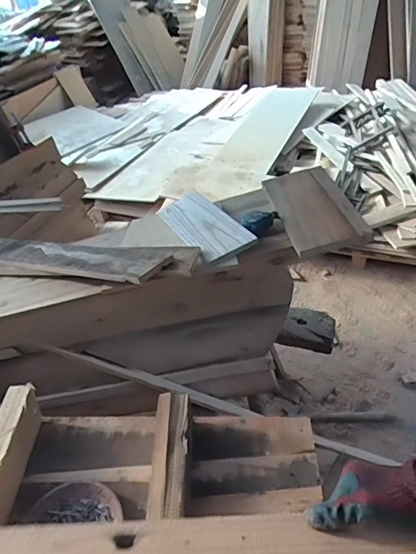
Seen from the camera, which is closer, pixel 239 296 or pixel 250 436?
pixel 250 436

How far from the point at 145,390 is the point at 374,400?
1.038 metres

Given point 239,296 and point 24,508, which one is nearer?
point 24,508

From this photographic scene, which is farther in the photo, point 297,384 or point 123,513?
point 297,384

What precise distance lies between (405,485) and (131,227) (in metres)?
0.925

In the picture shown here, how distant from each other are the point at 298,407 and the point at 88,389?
94.7 centimetres

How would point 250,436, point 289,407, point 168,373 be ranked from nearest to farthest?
point 250,436, point 168,373, point 289,407

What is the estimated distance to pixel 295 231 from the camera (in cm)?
100.8

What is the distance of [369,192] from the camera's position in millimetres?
2570

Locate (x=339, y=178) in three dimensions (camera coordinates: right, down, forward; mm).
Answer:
(826, -621, 2775)

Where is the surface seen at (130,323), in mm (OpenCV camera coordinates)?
(-186, 110, 1054)

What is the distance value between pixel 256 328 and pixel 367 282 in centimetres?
132.3

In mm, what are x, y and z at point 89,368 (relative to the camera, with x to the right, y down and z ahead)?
(-291, 224, 1081)

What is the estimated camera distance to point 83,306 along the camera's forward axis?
1.027 m

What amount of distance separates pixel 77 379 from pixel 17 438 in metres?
0.283

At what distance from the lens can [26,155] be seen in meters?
1.806

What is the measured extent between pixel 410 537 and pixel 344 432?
1227 mm

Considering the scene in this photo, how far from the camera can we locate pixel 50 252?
3.695 ft

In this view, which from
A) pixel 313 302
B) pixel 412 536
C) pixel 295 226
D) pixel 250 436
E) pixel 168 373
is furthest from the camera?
pixel 313 302

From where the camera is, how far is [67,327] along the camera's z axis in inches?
41.17

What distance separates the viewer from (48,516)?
76.6 cm

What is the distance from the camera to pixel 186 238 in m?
1.075

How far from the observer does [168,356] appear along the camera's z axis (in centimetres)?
111.8
